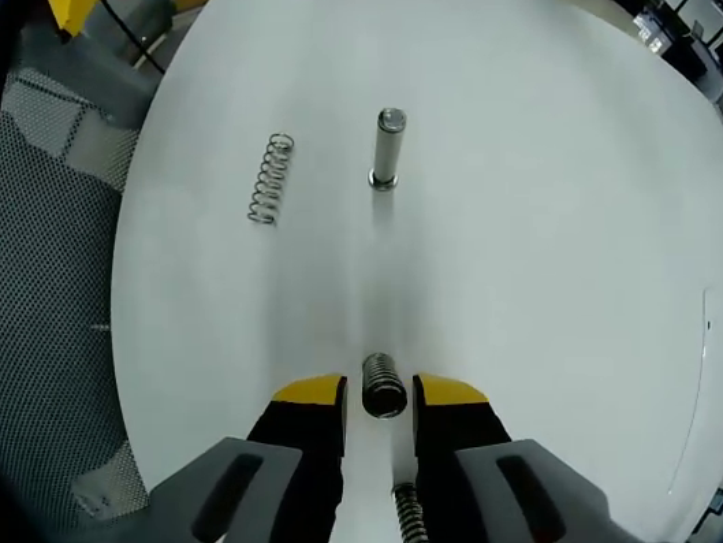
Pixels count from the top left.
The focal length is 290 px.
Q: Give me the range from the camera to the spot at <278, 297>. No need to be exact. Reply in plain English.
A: The estimated depth of the spot at <278, 297> from the camera is 148 millimetres.
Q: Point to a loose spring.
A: <272, 177>
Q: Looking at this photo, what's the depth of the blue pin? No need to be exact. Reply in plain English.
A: This image doesn't seem to have a blue pin in it.
